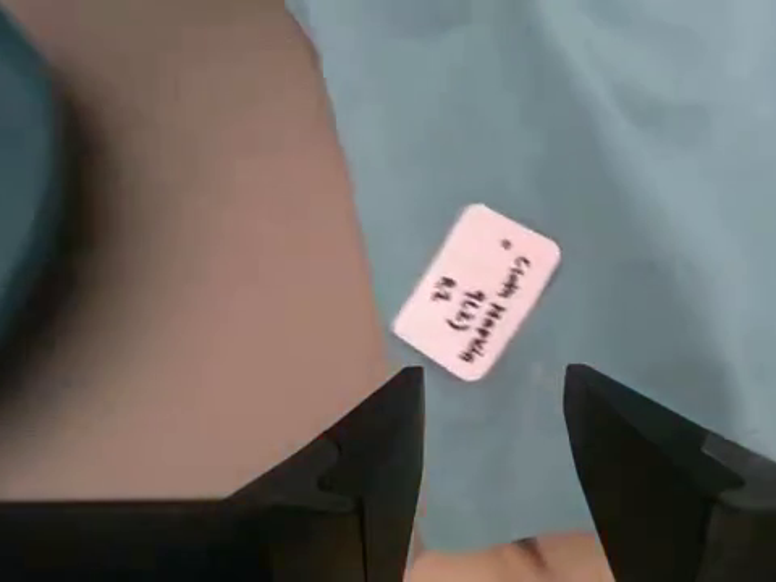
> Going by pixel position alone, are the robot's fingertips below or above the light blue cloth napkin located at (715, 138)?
below
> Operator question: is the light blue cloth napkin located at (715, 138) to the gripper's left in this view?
no
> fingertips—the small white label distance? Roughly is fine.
0.06 m
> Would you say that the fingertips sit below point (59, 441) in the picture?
no
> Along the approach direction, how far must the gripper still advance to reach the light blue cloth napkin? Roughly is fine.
0.08 m
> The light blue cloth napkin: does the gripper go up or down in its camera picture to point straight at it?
up
